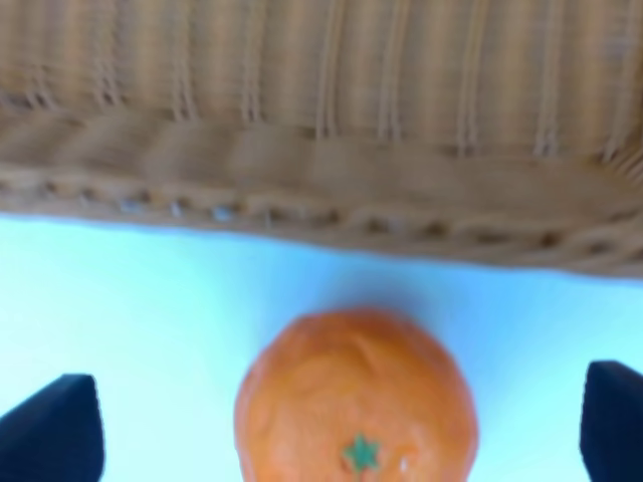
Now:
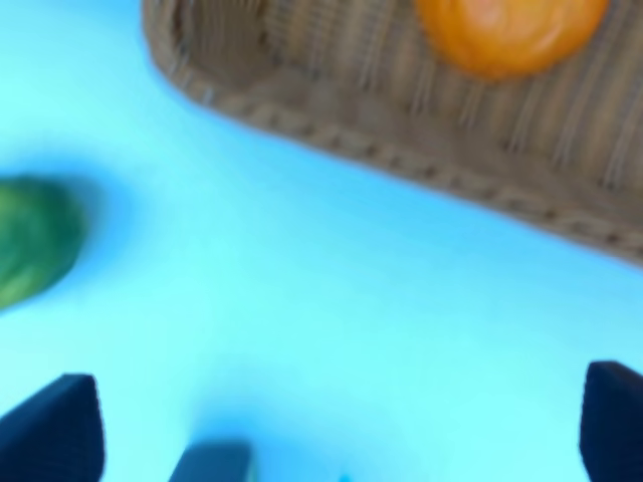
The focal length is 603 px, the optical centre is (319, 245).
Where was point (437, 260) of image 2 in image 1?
[288, 315]
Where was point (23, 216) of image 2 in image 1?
out of view
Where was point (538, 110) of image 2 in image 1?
[348, 87]
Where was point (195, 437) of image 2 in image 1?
out of view
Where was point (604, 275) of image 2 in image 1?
[520, 282]
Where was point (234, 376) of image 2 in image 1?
out of view
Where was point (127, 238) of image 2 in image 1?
out of view
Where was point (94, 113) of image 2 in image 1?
out of view
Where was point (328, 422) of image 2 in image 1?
out of view
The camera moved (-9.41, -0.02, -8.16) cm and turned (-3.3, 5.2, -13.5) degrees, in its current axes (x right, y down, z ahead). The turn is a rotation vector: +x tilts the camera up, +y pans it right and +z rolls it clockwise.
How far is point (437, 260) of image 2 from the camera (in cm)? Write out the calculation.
In image 1: (288, 315)
Lens distortion: small
Without the rotation = (288, 315) rotated by (3.3, -5.2, 13.5) degrees = (222, 265)
Shift in x = 222 - 437 = -215 px
Pixels from centre = 222 - 319 = -97 px
Depth = (focal length * move right - pixels from centre * move ahead) / shift = (603 * (-9.41) - (-97) * (-8.16)) / (-215) = (-5674.23 - 791.52) / (-215) = -6465.75 / (-215) = 30.1 cm
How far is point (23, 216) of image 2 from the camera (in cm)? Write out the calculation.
In image 1: out of view, so can't triangulate
Estimated depth ≈ 24.5 cm
